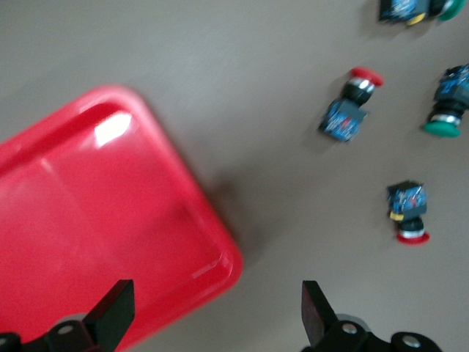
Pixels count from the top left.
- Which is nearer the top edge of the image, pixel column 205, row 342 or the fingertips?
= the fingertips
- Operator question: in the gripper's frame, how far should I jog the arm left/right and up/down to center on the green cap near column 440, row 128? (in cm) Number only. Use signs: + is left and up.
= (-25.2, 10.7)
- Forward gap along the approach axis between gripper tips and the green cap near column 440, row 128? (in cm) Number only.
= 18.0
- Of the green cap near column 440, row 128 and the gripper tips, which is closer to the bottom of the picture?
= the gripper tips
